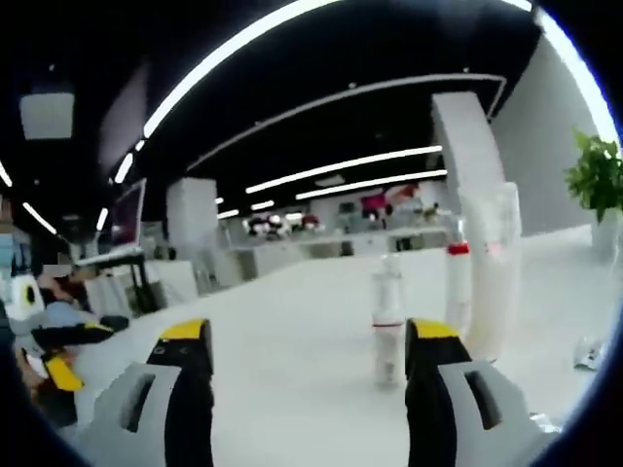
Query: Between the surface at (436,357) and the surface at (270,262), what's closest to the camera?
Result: The surface at (436,357)
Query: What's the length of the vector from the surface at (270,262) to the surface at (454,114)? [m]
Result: Roughly 3.33 metres
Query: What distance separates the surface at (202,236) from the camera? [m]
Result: Roughly 4.18 metres
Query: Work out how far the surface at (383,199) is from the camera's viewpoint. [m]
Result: Roughly 4.65 metres
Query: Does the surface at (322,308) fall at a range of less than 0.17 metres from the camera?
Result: No
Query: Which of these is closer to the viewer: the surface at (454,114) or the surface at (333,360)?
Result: The surface at (333,360)
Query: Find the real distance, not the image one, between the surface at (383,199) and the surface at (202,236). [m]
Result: Roughly 4.22 metres
